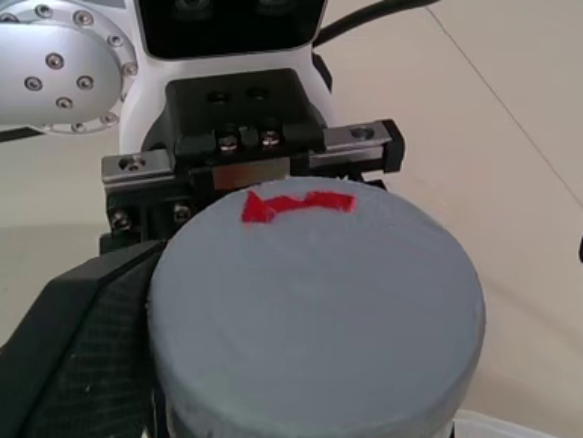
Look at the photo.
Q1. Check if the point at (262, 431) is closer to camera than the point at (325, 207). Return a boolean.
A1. true

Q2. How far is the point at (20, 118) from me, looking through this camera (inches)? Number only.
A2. 8.5

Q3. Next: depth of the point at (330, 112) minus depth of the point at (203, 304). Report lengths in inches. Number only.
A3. 3.3

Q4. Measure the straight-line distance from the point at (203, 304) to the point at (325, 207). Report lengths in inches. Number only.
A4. 1.0

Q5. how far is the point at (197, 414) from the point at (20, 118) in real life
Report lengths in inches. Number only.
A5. 7.0

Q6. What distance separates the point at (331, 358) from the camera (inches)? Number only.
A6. 2.9

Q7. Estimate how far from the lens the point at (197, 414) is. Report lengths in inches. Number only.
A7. 2.9

